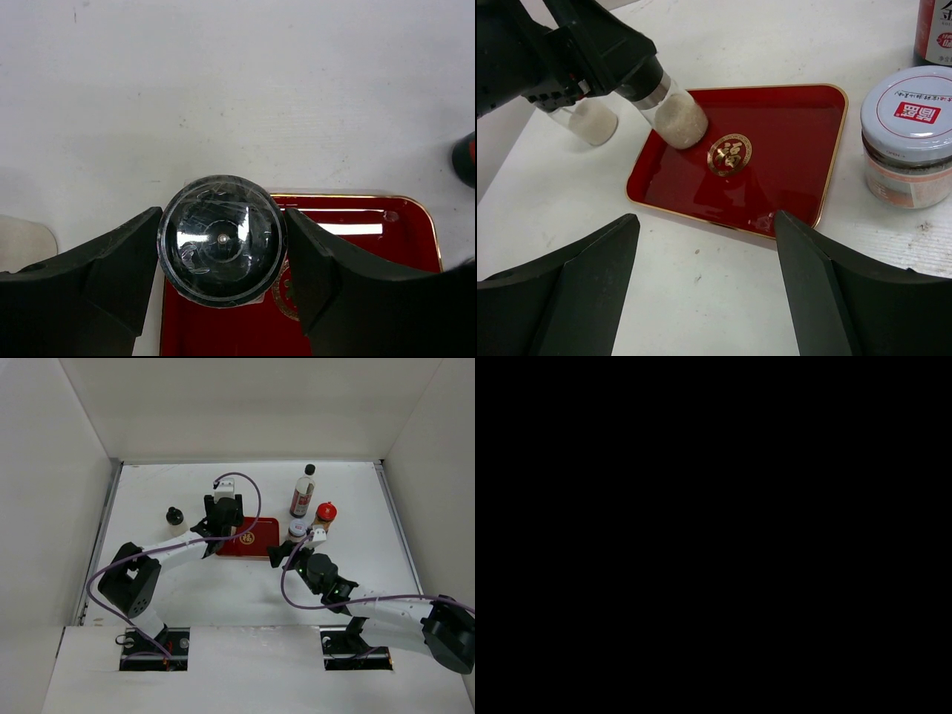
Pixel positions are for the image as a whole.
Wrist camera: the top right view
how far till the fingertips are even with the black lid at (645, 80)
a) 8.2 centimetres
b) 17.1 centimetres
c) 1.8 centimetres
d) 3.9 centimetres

b

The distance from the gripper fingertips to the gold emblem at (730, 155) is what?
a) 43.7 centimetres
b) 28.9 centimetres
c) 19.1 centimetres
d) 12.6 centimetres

c

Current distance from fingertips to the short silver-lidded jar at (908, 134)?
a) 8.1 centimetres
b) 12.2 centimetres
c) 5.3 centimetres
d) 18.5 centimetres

b

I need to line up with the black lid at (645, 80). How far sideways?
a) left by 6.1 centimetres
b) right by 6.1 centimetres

a

